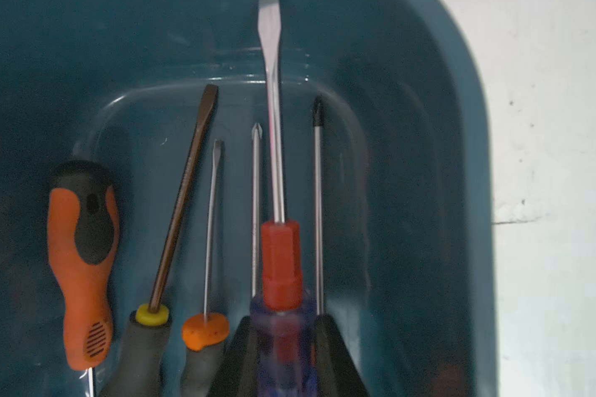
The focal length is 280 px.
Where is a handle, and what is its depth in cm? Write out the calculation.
Position in the image: (83, 216)
Edges: (81, 160), (86, 368)
Size in pixels = √((86 - 81)² + (368 - 160)²) = 208 px
Actual size ≈ 8.5 cm
Distance from the camera = focal length · actual size / size in pixels = 280 · 8.5 / 208 = 11.4 cm
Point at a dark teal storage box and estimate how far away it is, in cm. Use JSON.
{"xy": [55, 52], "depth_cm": 10.0}
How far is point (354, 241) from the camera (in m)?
0.122
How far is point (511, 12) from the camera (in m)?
0.121
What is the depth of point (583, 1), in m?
0.117
